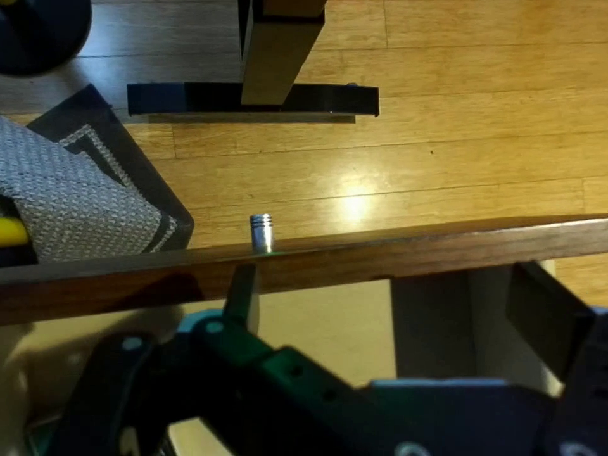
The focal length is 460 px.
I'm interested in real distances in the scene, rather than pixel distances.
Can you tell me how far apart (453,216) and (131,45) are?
3.238 feet

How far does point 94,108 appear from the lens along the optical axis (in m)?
1.16

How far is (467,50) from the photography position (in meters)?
1.34

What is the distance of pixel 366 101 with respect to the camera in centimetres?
116.6

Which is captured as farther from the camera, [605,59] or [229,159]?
[605,59]

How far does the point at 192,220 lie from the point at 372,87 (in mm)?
573

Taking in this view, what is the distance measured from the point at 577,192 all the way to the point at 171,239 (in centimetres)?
119.5

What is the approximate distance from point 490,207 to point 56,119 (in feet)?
3.93

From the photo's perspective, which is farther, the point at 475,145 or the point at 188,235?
the point at 475,145

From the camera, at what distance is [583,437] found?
0.07 m

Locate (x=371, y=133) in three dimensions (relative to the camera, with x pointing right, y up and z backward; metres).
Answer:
(0.187, 0.264, -1.300)

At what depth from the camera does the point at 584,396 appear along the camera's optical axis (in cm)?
8.5

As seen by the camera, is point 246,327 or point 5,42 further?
point 5,42

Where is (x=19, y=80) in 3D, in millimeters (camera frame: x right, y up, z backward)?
(-700, 364, -1133)

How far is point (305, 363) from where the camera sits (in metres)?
0.10

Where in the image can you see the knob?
(261, 235)

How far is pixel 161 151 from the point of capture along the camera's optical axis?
3.927ft

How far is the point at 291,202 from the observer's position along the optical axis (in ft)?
4.16
